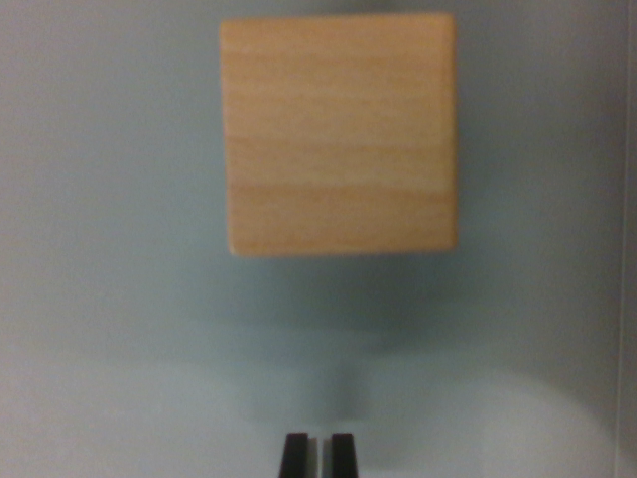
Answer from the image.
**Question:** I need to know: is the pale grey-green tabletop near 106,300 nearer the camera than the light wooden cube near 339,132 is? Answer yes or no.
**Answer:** no

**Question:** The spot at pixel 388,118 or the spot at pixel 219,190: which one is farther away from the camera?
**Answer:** the spot at pixel 219,190

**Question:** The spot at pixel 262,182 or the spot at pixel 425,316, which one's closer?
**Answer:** the spot at pixel 262,182

